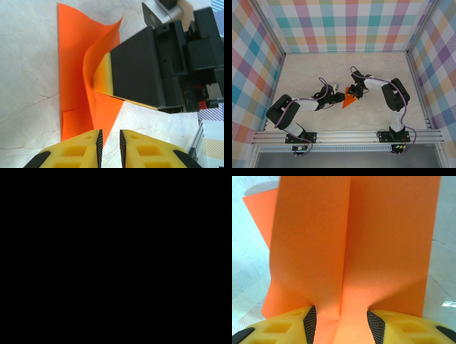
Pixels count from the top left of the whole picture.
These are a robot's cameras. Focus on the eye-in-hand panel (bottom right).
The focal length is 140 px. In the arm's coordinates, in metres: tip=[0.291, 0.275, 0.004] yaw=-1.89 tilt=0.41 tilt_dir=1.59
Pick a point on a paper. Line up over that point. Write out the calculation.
Paper: pixel (355, 239)
Going straight down, the gripper lands at: (344, 312)
Gap right in the picture: about 0.006 m
Gap up in the picture: about 0.056 m
Picture right, in the arm's axes = (cos(yaw), sin(yaw)) = (cos(-1.89), sin(-1.89)) = (-0.314, -0.949)
Picture up, in the arm's axes = (-sin(yaw), cos(yaw)) = (0.949, -0.314)
Move = gap right * picture right + gap up * picture up = 0.006 * (-0.314, -0.949) + 0.056 * (0.949, -0.314) = (0.051, -0.023) m
New position = tip + move = (0.291, 0.275) + (0.051, -0.023) = (0.342, 0.252) m
Distance to move = sqrt(0.051^2 + (-0.023)^2) = 0.056 m
Lined up to begin with (within 0.02 m)? 0.056 >= 0.02, so no
